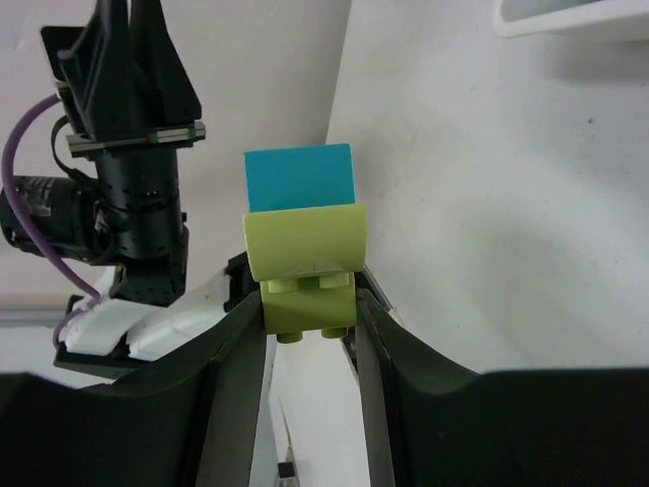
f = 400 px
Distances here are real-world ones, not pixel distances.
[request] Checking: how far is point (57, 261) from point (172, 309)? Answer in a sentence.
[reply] That's roughly 16.8 cm.
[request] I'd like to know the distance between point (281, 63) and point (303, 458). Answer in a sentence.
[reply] It comes to 67.5 cm.
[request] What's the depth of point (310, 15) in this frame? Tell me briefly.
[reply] Close to 62.2 cm.
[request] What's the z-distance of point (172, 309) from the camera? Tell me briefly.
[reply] Estimated at 46.2 cm.
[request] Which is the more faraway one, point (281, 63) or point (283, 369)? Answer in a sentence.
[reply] Point (283, 369) is further away.
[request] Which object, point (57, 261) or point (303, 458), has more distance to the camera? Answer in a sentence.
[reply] Point (303, 458) is more distant.
